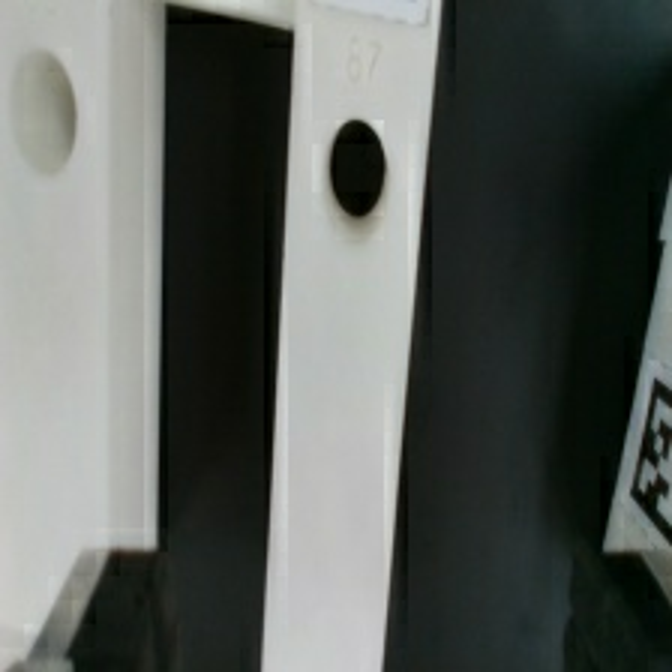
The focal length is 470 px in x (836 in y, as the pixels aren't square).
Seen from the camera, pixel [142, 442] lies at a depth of 13 cm.
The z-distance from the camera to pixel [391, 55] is 10 cm.
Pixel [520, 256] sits 13 cm from the camera.
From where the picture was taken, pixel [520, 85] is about 13 cm away.
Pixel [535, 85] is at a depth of 13 cm.
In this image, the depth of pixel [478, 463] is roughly 14 cm.
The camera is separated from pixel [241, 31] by 13 cm.
